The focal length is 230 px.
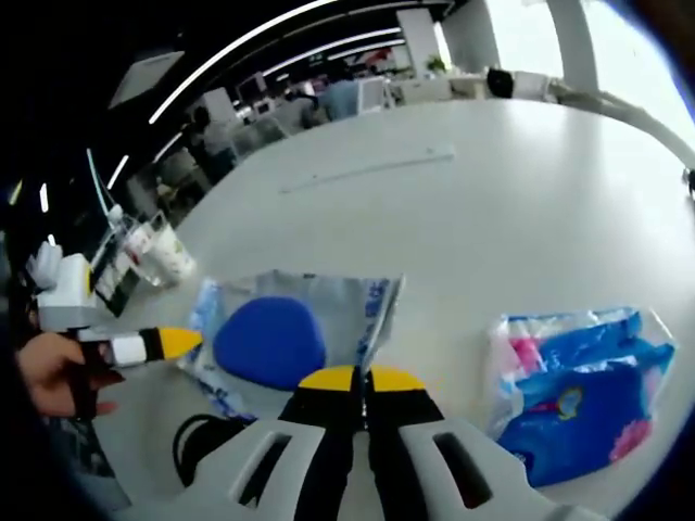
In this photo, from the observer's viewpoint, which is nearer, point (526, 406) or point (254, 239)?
point (526, 406)

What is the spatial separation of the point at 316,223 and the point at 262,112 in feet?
11.450

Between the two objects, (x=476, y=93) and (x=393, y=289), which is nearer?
(x=393, y=289)

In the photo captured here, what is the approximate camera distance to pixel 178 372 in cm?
16.8

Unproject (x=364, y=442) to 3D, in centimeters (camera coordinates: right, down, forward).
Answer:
(0.3, 10.0, 10.1)

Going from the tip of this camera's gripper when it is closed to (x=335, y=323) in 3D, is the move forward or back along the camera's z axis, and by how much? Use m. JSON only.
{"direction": "forward", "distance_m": 0.028}

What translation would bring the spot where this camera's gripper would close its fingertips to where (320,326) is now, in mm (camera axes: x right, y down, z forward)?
(-37, -12, 29)

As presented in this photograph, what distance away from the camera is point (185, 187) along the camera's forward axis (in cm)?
305.6

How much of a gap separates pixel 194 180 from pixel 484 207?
14.396 ft

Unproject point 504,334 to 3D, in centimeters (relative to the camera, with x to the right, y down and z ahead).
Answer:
(8.4, 4.0, 10.8)

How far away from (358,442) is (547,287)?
164 mm

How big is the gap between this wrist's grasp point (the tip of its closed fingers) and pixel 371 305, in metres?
0.038

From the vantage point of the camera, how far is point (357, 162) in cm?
37.2

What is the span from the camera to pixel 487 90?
2222 millimetres

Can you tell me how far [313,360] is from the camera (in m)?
0.137

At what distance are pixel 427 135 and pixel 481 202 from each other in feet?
0.872

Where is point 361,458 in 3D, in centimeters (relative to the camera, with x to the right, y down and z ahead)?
(0.2, 10.8, 9.4)

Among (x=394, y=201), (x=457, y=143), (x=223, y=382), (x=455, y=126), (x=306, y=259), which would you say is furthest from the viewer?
(x=455, y=126)

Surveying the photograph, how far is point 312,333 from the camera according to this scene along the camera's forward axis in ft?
0.495

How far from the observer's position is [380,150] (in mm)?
387

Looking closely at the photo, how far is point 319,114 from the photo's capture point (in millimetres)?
1818

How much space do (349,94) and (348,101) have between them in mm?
62

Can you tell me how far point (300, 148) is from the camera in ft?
1.981

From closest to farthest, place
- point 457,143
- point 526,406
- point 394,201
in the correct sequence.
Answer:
point 526,406 < point 394,201 < point 457,143

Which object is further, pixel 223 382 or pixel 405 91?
pixel 405 91

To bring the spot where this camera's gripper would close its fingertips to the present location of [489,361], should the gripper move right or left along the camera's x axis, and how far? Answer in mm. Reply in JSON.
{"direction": "right", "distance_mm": 66}

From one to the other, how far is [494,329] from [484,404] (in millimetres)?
48
